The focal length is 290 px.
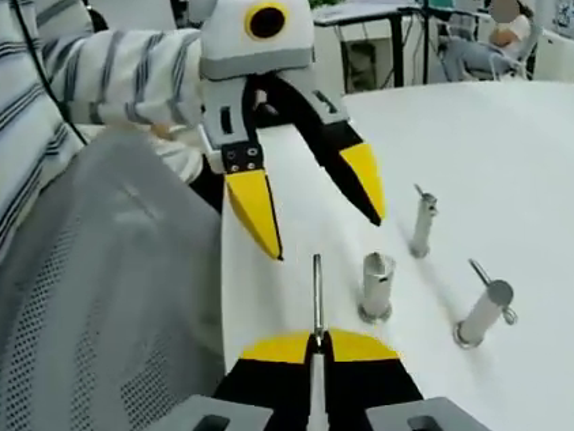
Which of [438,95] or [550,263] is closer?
[550,263]

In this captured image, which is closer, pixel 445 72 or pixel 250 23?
pixel 250 23

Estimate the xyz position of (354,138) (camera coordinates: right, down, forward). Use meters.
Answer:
(0.041, -0.047, 0.168)

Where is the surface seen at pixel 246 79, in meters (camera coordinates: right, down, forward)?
(-0.029, -0.093, 0.182)

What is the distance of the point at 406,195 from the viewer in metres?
0.300

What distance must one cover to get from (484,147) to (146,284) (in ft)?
1.477

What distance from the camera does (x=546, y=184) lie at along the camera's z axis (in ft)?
0.852

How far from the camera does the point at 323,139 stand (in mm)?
168

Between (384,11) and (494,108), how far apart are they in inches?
12.44

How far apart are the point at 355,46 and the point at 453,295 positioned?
2480 mm

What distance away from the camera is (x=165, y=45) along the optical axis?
241 millimetres

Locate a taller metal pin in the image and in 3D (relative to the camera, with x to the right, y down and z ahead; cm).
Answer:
(484, 309), at (11.7, 5.8, 13.7)

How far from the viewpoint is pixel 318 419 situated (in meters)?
0.157

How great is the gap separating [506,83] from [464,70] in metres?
1.398

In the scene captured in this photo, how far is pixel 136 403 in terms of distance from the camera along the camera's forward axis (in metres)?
0.160

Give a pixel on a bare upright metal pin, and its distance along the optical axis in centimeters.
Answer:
[374, 284], 16.9 centimeters

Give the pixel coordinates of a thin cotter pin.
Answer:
(316, 295)

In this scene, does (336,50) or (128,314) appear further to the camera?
(336,50)

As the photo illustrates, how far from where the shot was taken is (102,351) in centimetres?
16.5

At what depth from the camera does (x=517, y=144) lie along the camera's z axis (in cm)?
33.0
